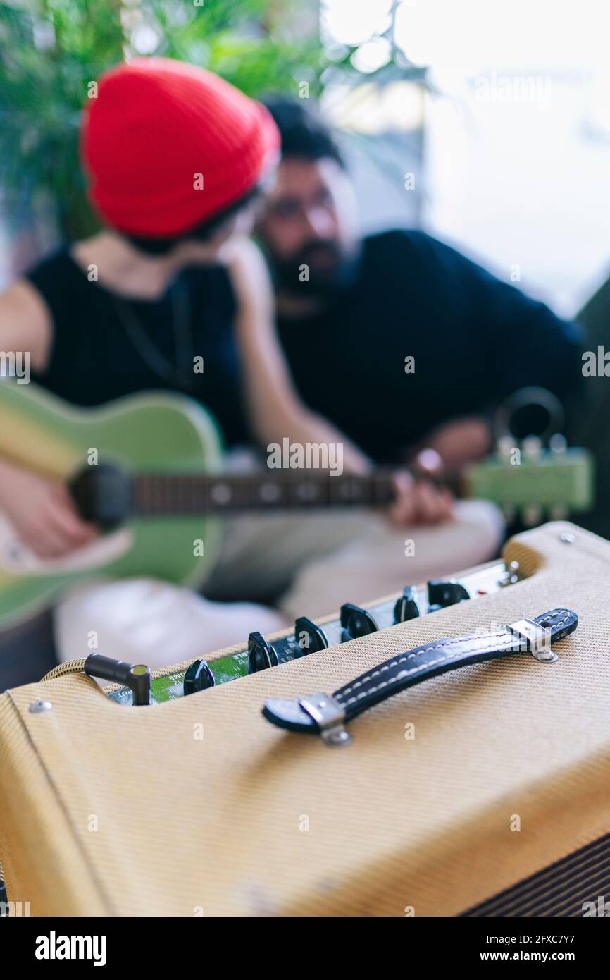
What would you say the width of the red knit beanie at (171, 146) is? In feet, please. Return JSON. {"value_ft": 0.7}
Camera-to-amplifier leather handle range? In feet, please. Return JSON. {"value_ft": 2.7}
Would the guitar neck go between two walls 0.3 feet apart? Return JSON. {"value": true}
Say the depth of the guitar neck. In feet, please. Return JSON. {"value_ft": 5.0}
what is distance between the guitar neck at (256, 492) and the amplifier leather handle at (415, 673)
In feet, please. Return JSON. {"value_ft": 2.3}
